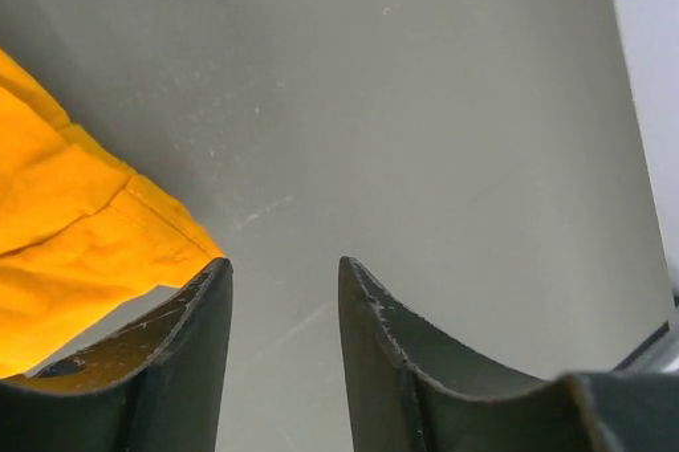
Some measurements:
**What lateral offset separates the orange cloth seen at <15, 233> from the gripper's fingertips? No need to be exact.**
left by 8 cm

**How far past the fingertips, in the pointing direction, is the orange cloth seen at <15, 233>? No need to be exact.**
1 cm

